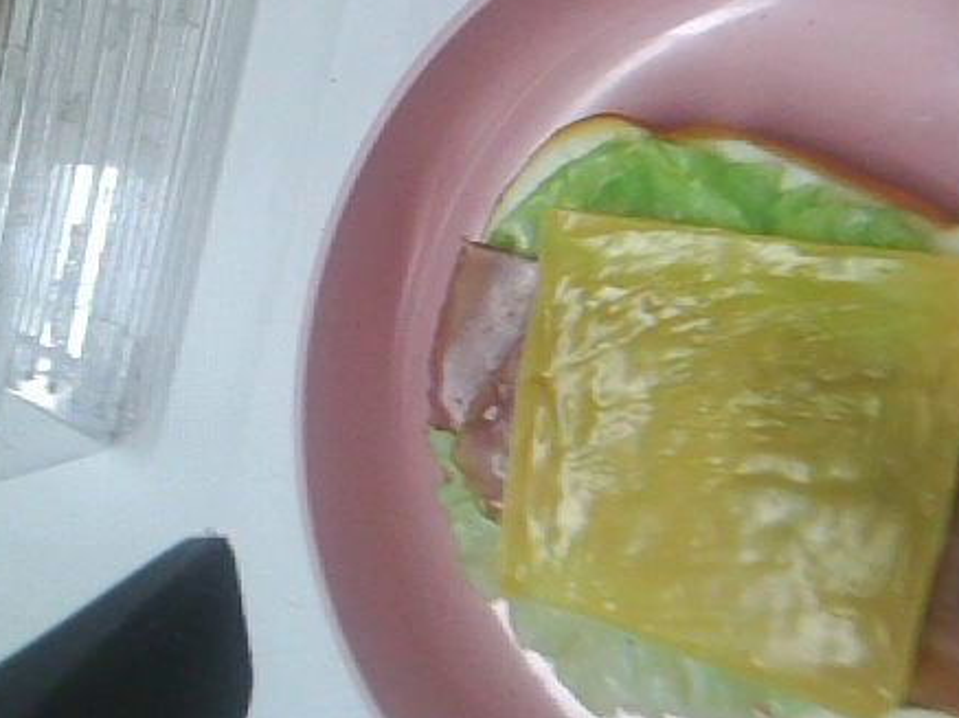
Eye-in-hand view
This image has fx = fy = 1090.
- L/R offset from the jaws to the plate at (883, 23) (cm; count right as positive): 5.0
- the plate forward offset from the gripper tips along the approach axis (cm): 12.0
